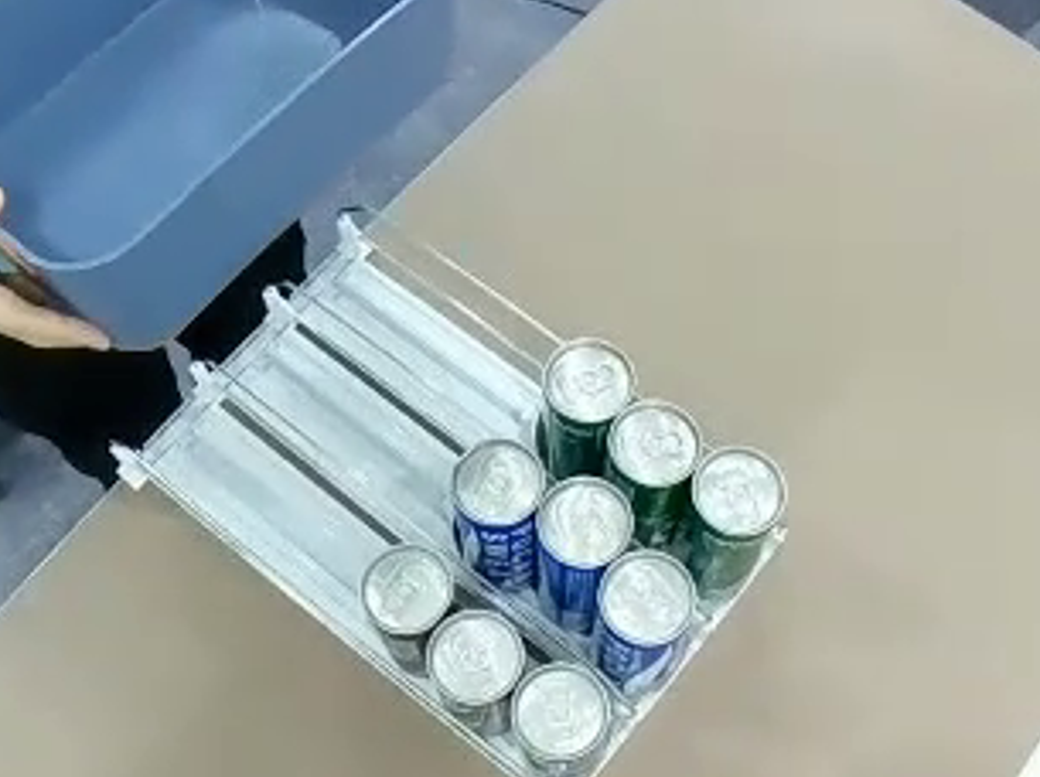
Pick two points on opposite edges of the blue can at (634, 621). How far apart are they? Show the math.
Real span ≈ 4.6 cm
Edges: (602, 619), (691, 626)
Span in the image = √((691 - 602)² + (626 - 619)²) = 89 px
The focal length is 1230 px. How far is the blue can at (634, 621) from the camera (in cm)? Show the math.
Depth = focal length × real span / span in the image = 1230 × 4.6 / 89 = 63.6 cm
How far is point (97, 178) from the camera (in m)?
0.634
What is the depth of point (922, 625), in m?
0.761
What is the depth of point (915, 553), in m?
0.778
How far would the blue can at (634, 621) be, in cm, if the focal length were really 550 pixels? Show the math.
Depth = focal length × real span / span in the image = 550 × 4.6 / 89 = 28.4 cm
